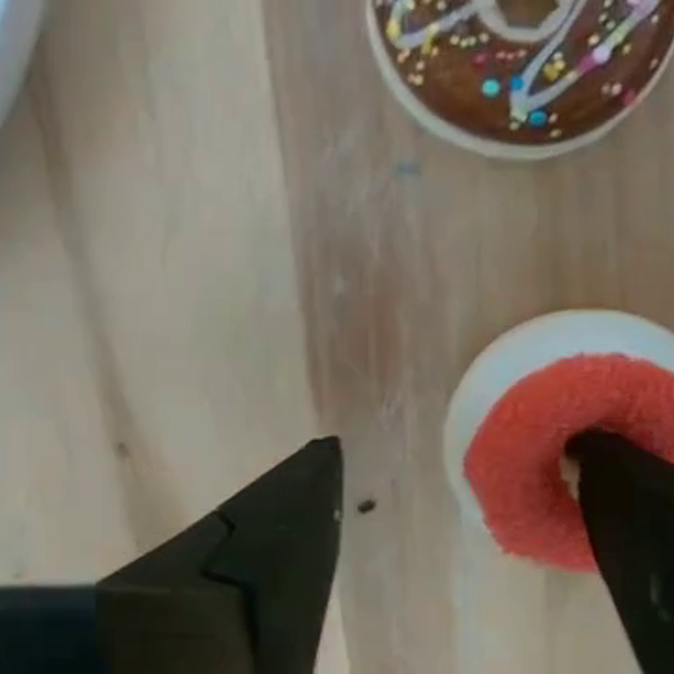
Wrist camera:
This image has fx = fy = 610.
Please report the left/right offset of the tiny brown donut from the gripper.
0.7 cm right.

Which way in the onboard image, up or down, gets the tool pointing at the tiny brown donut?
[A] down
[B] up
B

